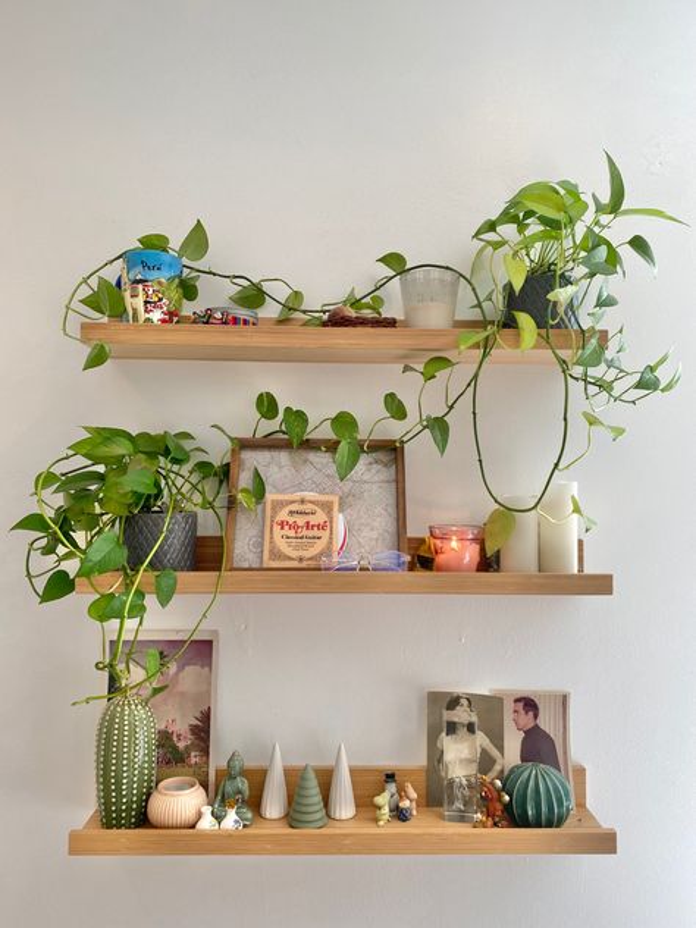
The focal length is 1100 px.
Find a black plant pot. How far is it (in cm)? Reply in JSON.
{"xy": [539, 303], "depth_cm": 161.9}
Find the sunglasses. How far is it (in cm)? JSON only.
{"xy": [367, 561], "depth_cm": 161.7}
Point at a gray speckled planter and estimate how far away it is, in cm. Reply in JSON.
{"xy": [171, 544], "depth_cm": 158.8}
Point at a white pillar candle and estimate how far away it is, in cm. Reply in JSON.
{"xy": [558, 530], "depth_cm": 162.7}
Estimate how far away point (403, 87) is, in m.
1.818
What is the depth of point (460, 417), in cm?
176.6
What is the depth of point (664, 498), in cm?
177.3
